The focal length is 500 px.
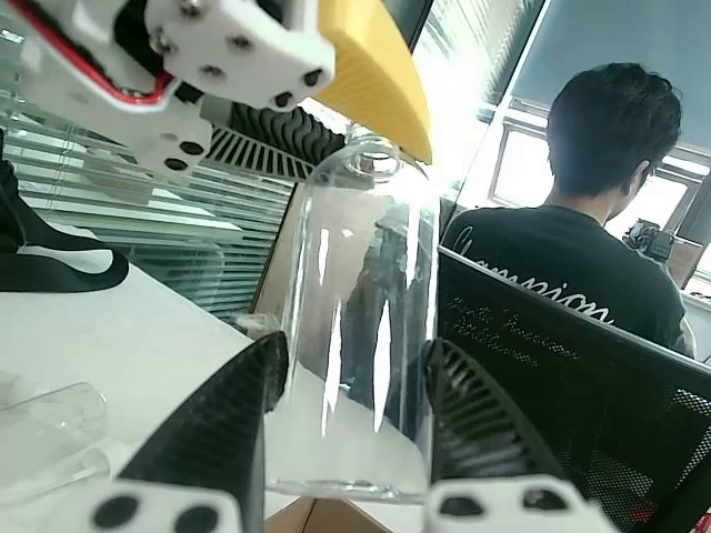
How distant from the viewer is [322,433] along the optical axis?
12.0 centimetres

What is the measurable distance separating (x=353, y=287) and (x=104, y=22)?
7.9 cm

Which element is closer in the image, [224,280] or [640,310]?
[640,310]

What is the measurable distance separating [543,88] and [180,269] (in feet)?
5.584

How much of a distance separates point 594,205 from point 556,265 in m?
0.163

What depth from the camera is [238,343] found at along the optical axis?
586mm

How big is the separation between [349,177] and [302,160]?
0.028 meters

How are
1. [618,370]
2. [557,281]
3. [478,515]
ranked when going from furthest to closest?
[557,281] > [618,370] > [478,515]

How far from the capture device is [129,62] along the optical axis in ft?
0.334

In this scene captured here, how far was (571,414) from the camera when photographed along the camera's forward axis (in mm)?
633

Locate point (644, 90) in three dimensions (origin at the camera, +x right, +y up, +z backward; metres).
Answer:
(0.444, 0.281, -0.799)

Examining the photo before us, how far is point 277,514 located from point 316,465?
0.640 ft

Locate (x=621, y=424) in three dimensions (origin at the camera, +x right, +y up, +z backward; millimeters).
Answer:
(305, -188, -599)

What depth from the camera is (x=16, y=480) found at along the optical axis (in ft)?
0.903

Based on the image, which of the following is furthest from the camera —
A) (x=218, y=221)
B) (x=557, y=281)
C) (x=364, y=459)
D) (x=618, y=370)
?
(x=218, y=221)

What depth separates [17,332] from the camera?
1.403ft

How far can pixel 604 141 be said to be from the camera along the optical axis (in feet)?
2.724

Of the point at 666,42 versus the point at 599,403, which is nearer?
the point at 599,403

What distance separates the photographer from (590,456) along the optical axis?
637mm

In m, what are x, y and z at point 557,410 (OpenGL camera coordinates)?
(0.244, -0.183, -0.642)

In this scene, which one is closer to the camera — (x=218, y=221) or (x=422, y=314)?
(x=422, y=314)

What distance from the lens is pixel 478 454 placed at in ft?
0.293

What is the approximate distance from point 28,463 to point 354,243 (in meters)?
0.272
